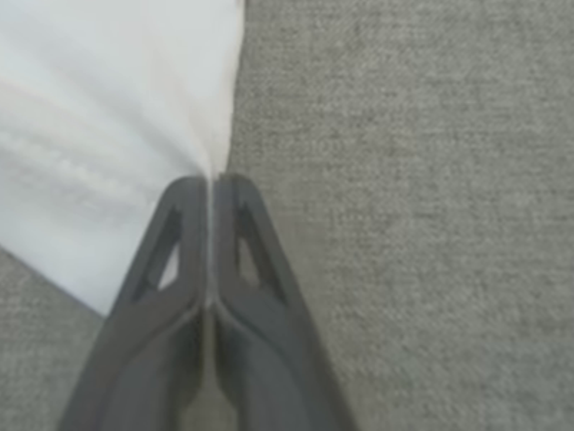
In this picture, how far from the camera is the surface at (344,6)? 13.0 cm.
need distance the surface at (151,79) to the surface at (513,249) 6.5 cm.
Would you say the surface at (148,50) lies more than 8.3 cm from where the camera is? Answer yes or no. Yes.
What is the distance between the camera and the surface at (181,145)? 11.1 cm.
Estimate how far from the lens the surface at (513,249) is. 11.0 cm.
